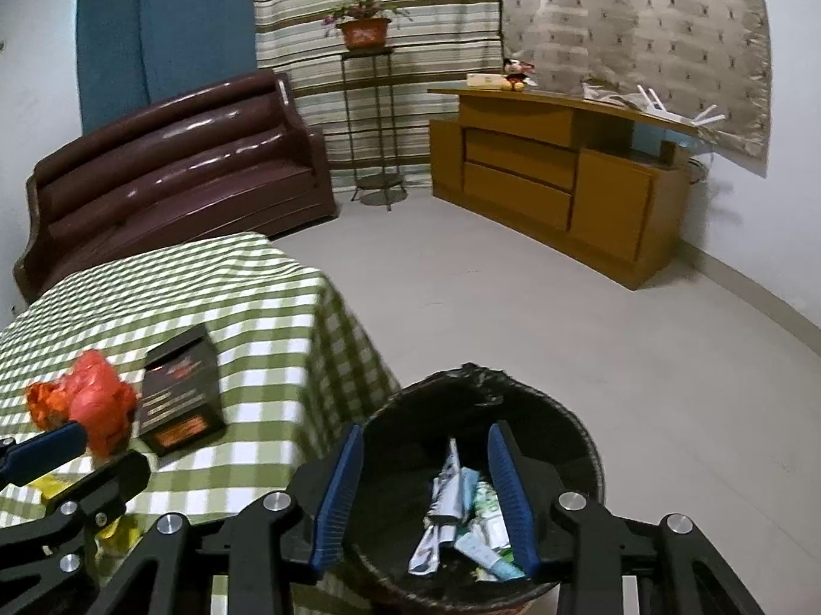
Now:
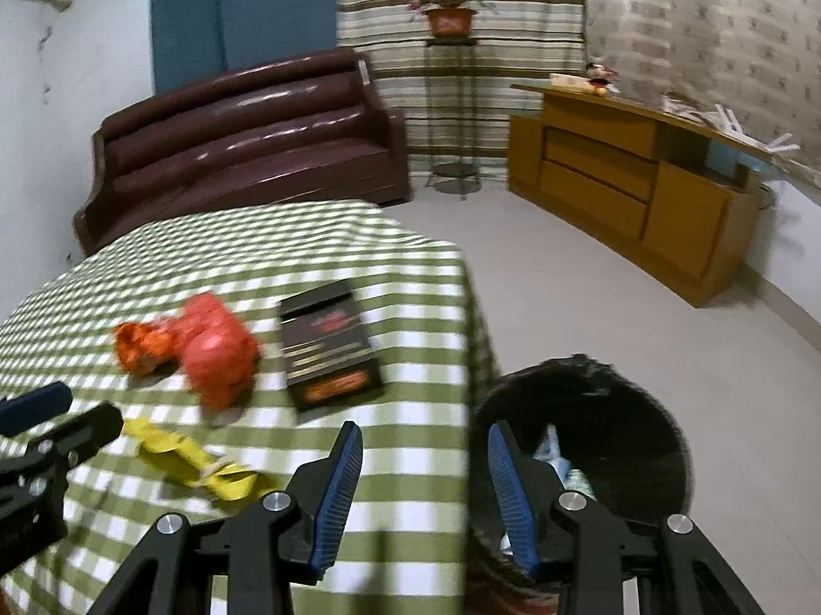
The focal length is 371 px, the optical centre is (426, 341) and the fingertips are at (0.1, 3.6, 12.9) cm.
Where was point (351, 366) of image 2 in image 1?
[187, 412]
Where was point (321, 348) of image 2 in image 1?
[168, 397]
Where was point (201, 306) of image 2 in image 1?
[84, 364]
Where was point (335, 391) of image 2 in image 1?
[182, 436]
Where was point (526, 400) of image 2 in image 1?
[417, 417]
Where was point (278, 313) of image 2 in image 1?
[145, 364]
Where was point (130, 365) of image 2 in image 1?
[41, 423]
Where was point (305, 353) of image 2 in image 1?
[157, 402]
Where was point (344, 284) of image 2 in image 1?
[202, 328]
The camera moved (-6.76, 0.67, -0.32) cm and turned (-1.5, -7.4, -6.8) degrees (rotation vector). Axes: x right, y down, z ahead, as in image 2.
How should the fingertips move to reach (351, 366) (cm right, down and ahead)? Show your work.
Match in image 1: (187, 412)
Lens distortion: too large to triangulate
Estimated depth ≈ 17.9 cm
Right of the camera = (x - centre x) * depth / focal length = (351 - 426) * 17.9 / 371 = -3.6 cm
Down from the camera = (y - centre y) * depth / focal length = (366 - 341) * 17.9 / 371 = 1.2 cm
From the fingertips = (right, down, depth) - fingertips = (-3.6, 1.2, 17.9) - (0.1, 3.6, 12.9) = (-3.7, -2.4, 5.0) cm
Between the fingers? no
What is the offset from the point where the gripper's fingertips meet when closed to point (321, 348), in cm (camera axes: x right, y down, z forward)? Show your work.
Match in image 1: (168, 397)
Lens distortion: too large to triangulate
Estimated depth ≈ 18.9 cm
Right of the camera ≈ -5.5 cm
Down from the camera ≈ 0.4 cm
From the fingertips = (right, down, depth) - fingertips = (-5.5, 0.4, 18.9) - (0.1, 3.6, 12.9) = (-5.6, -3.2, 6.0) cm
Between the fingers? no
